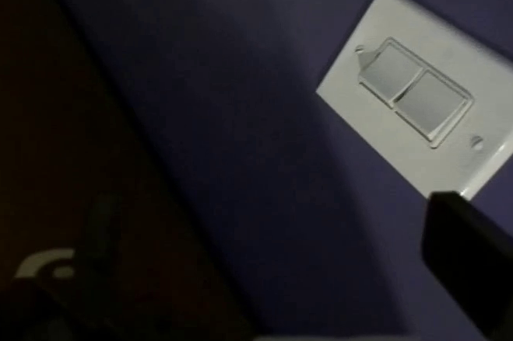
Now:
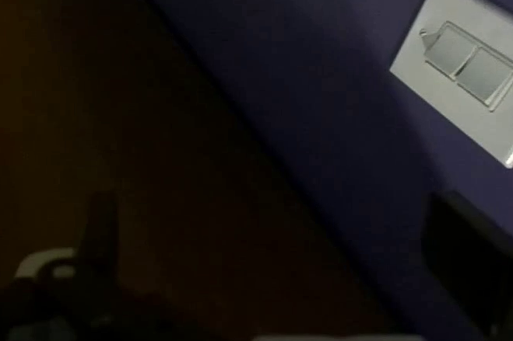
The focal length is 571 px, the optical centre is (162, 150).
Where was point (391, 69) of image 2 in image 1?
[318, 91]
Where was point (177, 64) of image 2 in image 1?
[75, 67]
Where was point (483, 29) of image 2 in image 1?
[432, 50]
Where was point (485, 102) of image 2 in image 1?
[427, 136]
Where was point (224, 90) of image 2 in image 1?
[126, 103]
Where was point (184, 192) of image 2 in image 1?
[57, 211]
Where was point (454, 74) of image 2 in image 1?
[393, 100]
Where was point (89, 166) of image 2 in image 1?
out of view
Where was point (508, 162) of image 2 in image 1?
hidden
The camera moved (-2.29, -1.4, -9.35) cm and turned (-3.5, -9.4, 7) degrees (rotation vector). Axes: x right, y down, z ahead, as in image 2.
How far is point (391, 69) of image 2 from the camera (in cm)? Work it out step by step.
Match in image 1: (318, 91)
Lens distortion: small
With the camera's turn undone = (318, 91) rotated by (3.5, 9.4, -7) degrees = (415, 25)
Disparity in y = 25 - 69 = -44 px
Pixels from centre = 25 - 150 = -125 px
Depth = (focal length * move down - pixels from centre * move ahead) / disparity = (571 * (-1.4) - (-125) * (-9.35)) / (-44) = (-799.4 - 1168.75) / (-44) = -1968.15 / (-44) = 44.7 cm
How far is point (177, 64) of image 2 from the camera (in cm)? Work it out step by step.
Match in image 1: (75, 67)
Lens distortion: small
With the camera's turn undone = (75, 67) rotated by (3.5, 9.4, -7) degrees = (157, 38)
Disparity in y = 38 - 64 = -26 px
Pixels from centre = 38 - 150 = -112 px
Depth = (focal length * move down - pixels from centre * move ahead) / disparity = (571 * (-1.4) - (-112) * (-9.35)) / (-26) = (-799.4 - 1047.2) / (-26) = -1846.6 / (-26) = 71.0 cm
